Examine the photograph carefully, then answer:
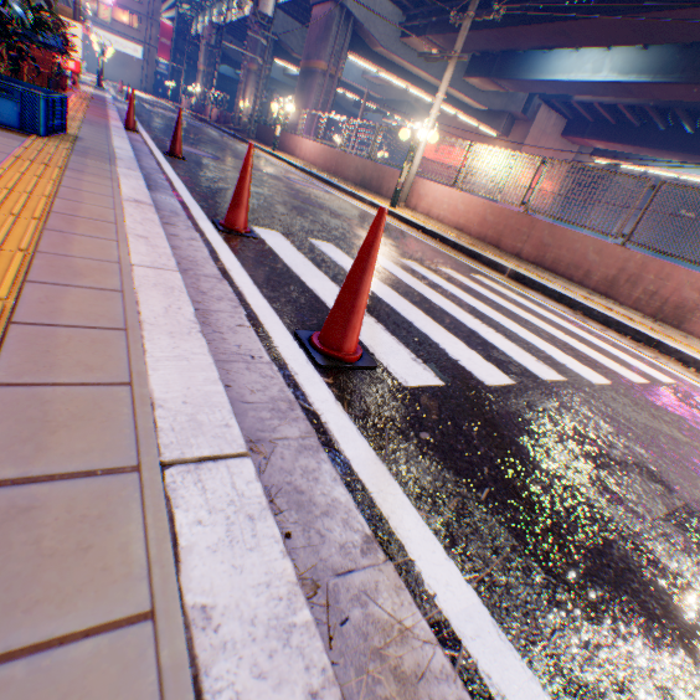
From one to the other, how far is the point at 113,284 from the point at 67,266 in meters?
0.23

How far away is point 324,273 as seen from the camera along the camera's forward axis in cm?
378

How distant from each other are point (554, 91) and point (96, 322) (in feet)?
92.7

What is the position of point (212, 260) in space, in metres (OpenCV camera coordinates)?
(-1.06, -0.69, 3.06)

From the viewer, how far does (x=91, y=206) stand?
2.60 meters

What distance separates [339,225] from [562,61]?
2182 cm

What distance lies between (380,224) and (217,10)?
6109cm

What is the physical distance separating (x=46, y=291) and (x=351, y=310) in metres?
1.33

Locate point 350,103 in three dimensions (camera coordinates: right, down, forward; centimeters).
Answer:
(9, -3624, 5802)

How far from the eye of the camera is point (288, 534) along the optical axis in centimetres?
115

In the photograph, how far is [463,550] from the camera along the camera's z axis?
52.2 inches

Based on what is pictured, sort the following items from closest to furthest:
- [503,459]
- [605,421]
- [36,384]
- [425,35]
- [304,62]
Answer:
[36,384] < [503,459] < [605,421] < [425,35] < [304,62]

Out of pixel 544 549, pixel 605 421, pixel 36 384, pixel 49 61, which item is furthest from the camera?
pixel 49 61

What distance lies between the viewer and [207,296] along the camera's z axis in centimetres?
243

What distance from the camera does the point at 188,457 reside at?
1026 millimetres

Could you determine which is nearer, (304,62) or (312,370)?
(312,370)

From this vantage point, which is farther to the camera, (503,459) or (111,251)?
(111,251)

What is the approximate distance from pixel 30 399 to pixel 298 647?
892 millimetres

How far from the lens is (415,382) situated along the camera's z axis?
2.32 m

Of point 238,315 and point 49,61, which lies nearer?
point 238,315

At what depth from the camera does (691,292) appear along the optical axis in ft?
22.2

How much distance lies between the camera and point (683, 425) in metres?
3.22

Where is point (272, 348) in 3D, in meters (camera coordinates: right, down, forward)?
(-0.42, -0.01, 2.14)
